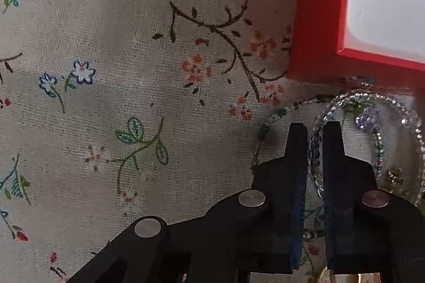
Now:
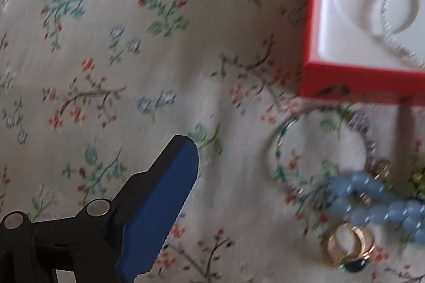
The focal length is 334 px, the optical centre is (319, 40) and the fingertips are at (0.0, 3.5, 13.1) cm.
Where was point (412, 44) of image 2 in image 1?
out of view
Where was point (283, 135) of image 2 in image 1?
[261, 138]
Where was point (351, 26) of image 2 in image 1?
out of view
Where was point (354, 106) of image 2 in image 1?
[362, 95]
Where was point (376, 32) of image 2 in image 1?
out of view
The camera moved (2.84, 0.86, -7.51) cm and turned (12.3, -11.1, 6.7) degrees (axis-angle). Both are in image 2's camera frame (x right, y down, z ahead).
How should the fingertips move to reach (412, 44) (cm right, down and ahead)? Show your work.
Same point in image 1: out of view, so can't triangulate
Depth by eye: about 18.8 cm
Right of the camera: about 5.4 cm
Down from the camera: about 0.2 cm
From the fingertips = (right, down, depth) - fingertips = (5.4, 0.2, 18.8) - (0.0, 3.5, 13.1) = (5.4, -3.3, 5.7) cm
Between the fingers? no
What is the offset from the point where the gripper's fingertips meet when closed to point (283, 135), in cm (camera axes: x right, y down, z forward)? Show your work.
Same point in image 1: (261, 138)
Lens distortion: small
With the camera's turn undone = (261, 138) rotated by (-12.3, 11.1, -6.7) degrees = (341, 224)
Parallax in y = 224 - 135 = 89 px
Pixels from centre = 224 - 40 = 184 px
Depth = (focal length * move down - pixels from centre * move ahead) / parallax = (334 * 0.86 - 184 * (-7.51)) / 89 = (287.24 - (-1381.84)) / 89 = 1669.08 / 89 = 18.8 cm
Right of the camera: about -2.1 cm
Down from the camera: about 5.5 cm
From the fingertips = (right, down, depth) - fingertips = (-2.1, 5.5, 18.8) - (0.0, 3.5, 13.1) = (-2.1, 2.0, 5.7) cm
Between the fingers? no
